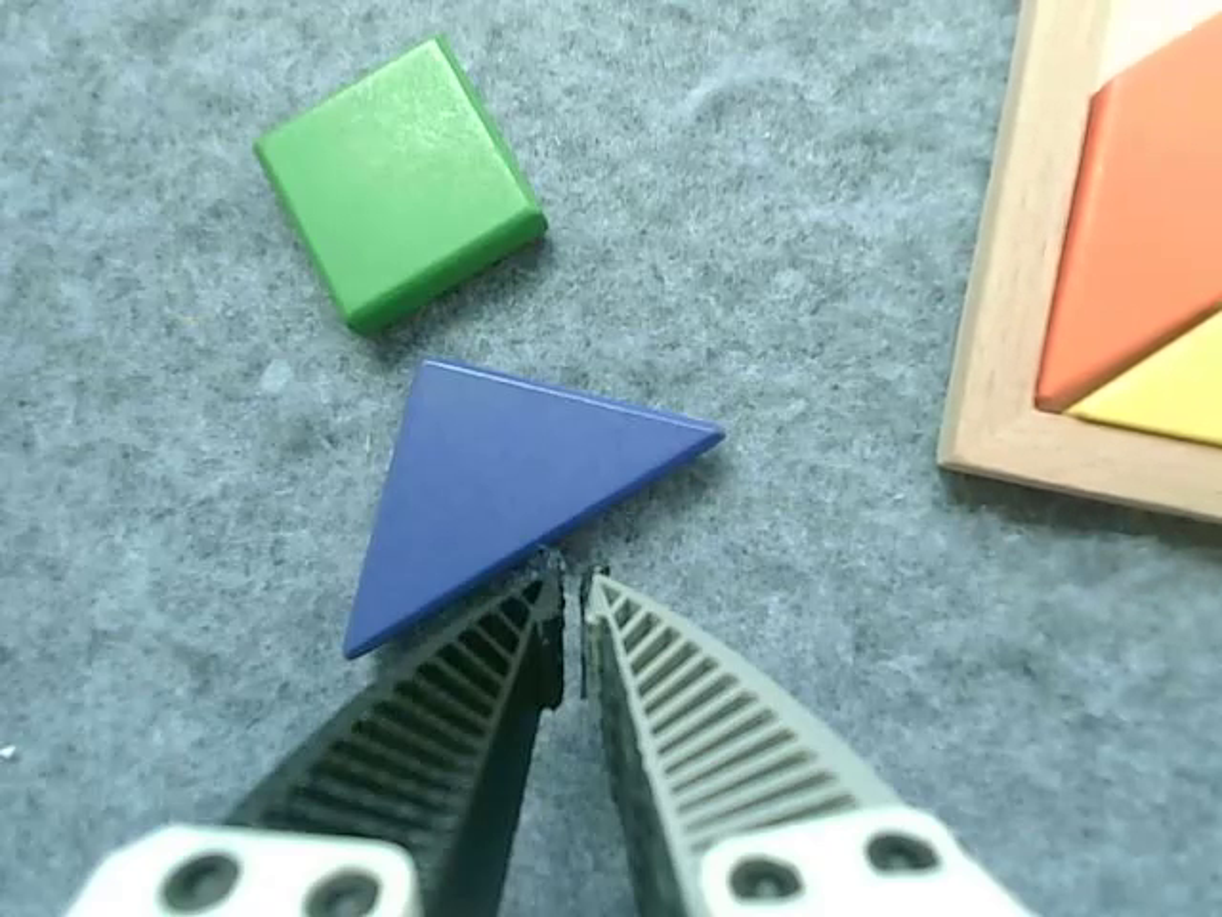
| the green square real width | 1.4 inches |
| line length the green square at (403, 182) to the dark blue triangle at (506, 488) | 2.0 inches |
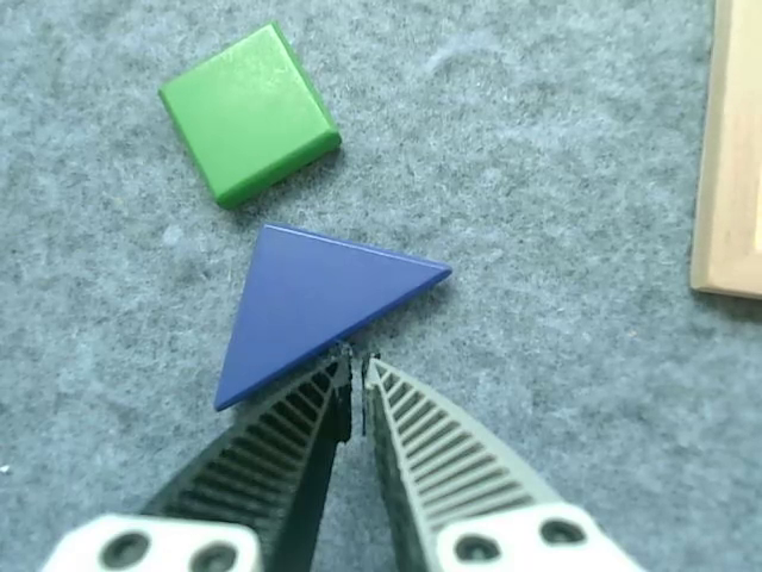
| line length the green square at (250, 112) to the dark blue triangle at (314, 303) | 2.0 inches |
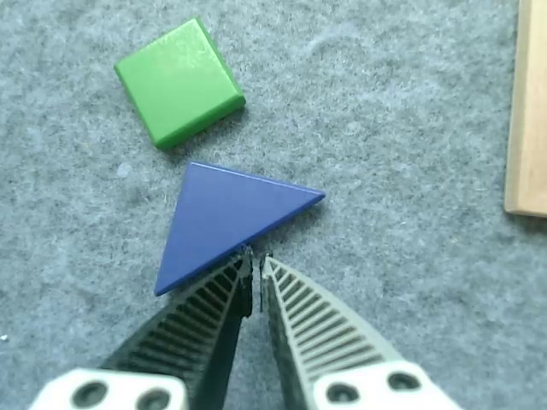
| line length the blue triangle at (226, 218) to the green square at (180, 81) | 2.0 inches |
